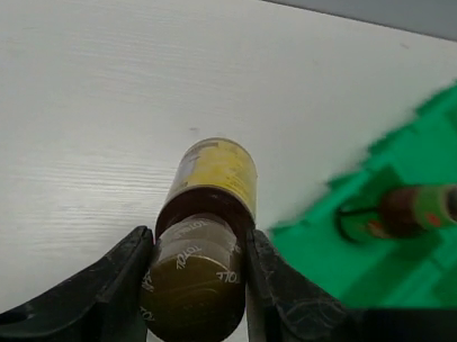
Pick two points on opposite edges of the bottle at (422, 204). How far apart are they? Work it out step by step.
Real size ≈ 3.8 cm
Opposite edges: (420, 186), (426, 231)
Apparent size = √((426 − 420)² + (231 − 186)²) = 45 px
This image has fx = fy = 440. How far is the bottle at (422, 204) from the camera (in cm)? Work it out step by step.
Depth = focal length × real size ÷ apparent size = 440 × 3.8 ÷ 45 = 37.2 cm
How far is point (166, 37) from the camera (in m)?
0.480
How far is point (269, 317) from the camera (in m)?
0.083
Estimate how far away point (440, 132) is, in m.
0.557
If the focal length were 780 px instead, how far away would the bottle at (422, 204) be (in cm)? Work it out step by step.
Depth = focal length × real size ÷ apparent size = 780 × 3.8 ÷ 45 = 65.9 cm
